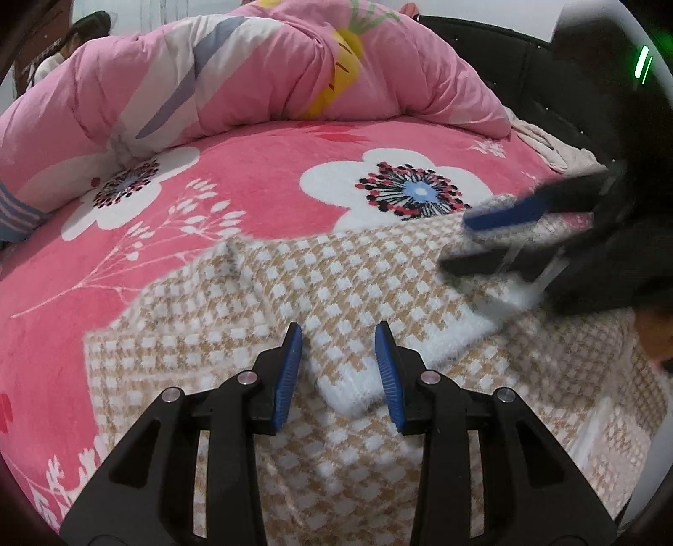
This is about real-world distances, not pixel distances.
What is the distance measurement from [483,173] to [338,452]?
39.3 cm

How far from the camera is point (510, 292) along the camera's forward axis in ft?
0.47

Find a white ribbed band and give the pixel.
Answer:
(349, 390)

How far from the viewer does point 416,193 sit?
270mm

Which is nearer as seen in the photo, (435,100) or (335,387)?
(335,387)

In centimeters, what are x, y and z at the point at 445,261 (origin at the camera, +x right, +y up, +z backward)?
(6.3, 0.3, -14.3)

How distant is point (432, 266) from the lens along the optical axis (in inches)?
6.23

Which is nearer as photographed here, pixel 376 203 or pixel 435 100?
pixel 376 203

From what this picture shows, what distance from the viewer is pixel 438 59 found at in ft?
1.21

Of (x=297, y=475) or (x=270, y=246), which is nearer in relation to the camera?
(x=297, y=475)

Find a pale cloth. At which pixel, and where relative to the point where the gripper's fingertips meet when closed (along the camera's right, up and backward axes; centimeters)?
(542,143), offset (55.6, 37.0, -34.4)

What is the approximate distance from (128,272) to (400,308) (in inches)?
8.86

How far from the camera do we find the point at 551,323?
138 mm

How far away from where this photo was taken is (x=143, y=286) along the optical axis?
0.549 feet

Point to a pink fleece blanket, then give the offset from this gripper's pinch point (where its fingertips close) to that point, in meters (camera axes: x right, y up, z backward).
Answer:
(251, 185), offset (-0.094, 0.125, -0.133)

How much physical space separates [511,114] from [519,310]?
77.2cm

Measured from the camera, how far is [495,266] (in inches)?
4.43

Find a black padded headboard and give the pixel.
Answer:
[504,42]

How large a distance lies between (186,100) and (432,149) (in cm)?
38.9

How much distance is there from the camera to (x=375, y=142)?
0.36 meters

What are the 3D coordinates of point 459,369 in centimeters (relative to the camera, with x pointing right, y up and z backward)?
(6.2, -5.2, -11.3)

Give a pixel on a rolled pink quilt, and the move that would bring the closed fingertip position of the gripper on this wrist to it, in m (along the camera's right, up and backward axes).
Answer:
(251,75), offset (-0.129, 0.321, -0.163)
